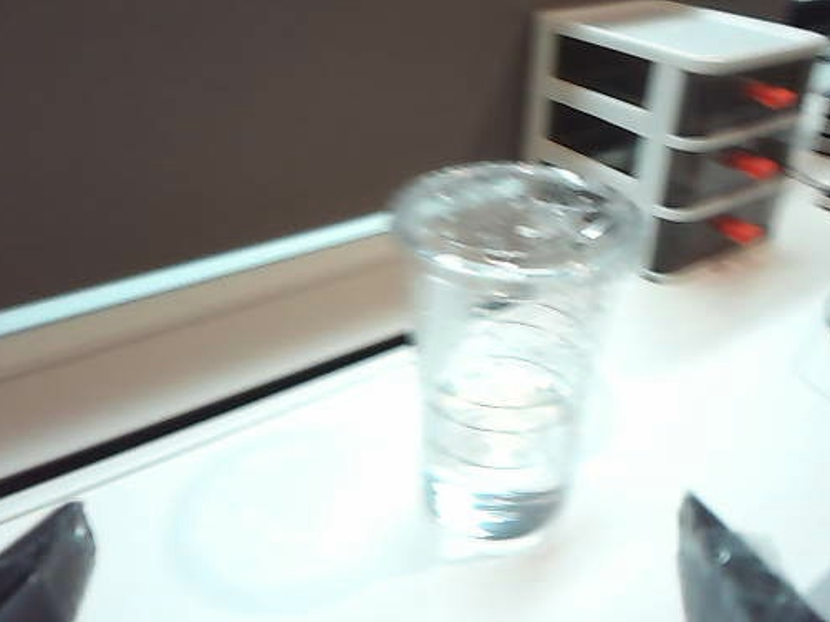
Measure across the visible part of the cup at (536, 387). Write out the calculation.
Physical size ≈ 15.4 cm
Edge pixels: (509, 162), (552, 516)
Size in the image = √((552 − 509)² + (516 − 162)²) = 357 px
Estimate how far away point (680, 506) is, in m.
0.34
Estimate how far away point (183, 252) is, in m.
0.50
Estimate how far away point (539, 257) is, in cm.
25.7
